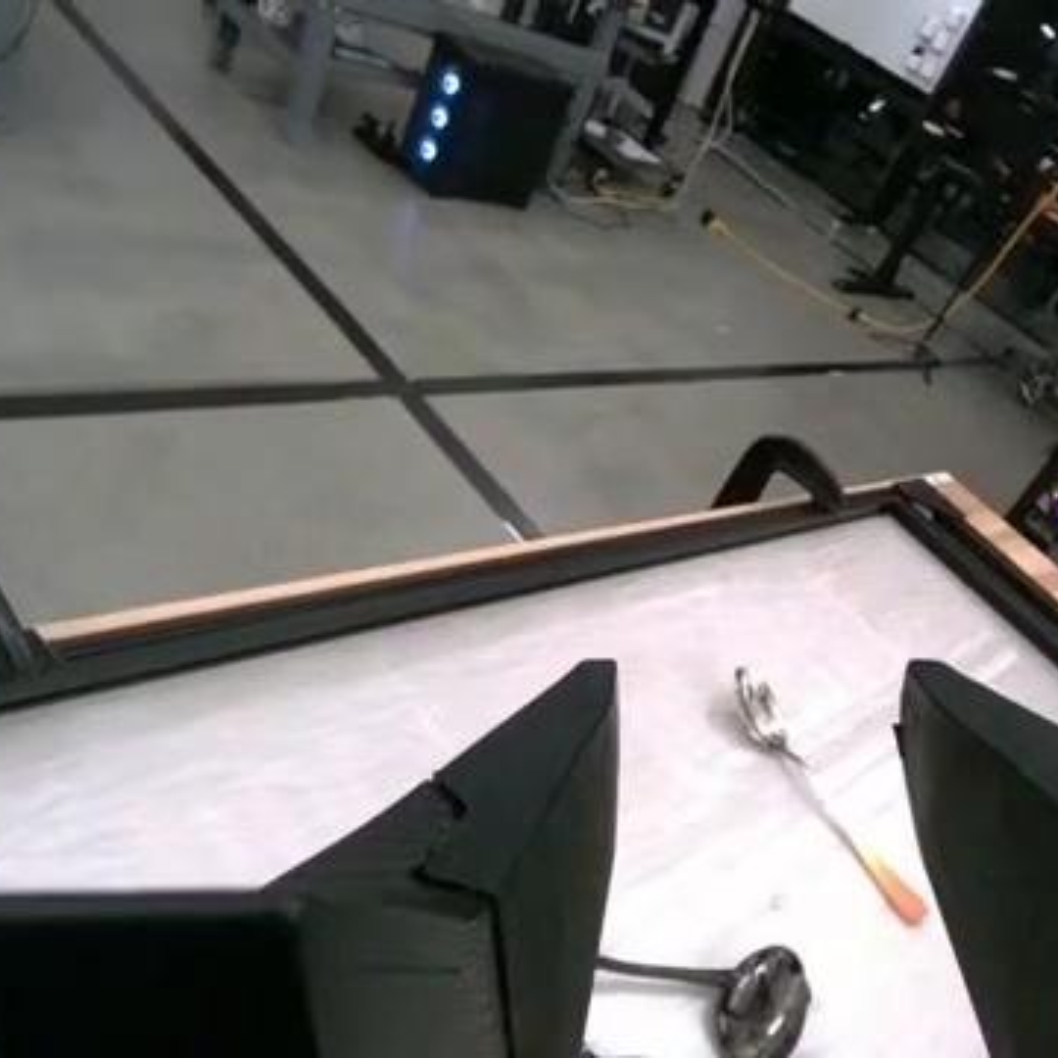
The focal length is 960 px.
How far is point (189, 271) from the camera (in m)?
2.328
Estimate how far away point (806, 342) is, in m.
3.925
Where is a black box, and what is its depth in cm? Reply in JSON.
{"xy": [483, 130], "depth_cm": 335.8}
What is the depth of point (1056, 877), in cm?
7.1
